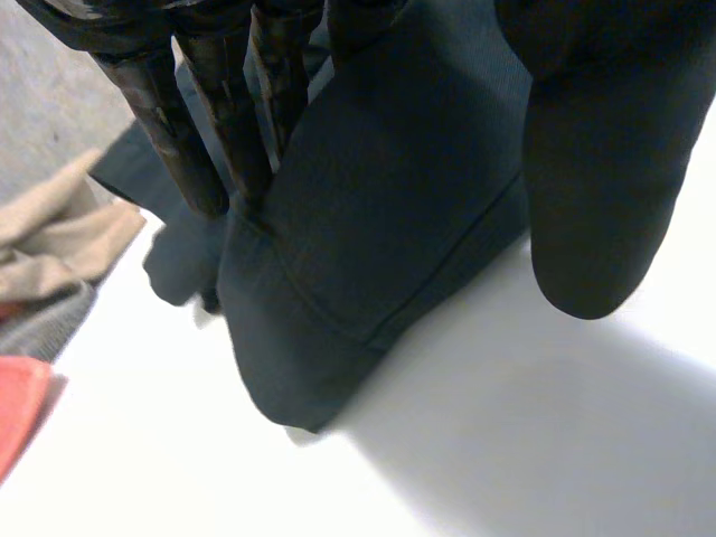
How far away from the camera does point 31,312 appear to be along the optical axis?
32.3 centimetres

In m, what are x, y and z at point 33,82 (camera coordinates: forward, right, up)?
(0.533, -0.399, 0.233)

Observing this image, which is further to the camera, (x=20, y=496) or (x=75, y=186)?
(x=75, y=186)

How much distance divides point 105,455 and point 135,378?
0.040 metres

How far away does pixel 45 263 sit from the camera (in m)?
0.342

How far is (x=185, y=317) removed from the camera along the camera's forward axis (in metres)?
0.253

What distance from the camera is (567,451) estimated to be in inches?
5.13

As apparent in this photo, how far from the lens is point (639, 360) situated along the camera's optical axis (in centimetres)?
13.9

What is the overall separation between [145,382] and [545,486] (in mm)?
194

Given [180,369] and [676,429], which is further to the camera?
[180,369]

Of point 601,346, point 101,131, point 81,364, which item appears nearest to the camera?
point 601,346

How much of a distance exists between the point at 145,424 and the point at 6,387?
0.441ft

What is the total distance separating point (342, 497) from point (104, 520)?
4.54 inches

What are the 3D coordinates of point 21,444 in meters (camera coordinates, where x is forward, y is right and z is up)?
(0.253, -0.196, -0.100)

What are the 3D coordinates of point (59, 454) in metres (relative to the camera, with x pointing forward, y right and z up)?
(0.229, -0.158, -0.096)

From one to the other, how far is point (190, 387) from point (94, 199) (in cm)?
33.8

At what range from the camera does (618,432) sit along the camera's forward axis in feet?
0.421

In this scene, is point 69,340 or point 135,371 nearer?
point 135,371

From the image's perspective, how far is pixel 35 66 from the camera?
1.739 feet

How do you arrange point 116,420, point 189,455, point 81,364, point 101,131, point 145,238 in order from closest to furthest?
1. point 189,455
2. point 116,420
3. point 81,364
4. point 145,238
5. point 101,131

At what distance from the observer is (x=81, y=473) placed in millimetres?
213

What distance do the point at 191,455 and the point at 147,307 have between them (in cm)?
12.8

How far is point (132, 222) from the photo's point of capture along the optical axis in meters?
0.396
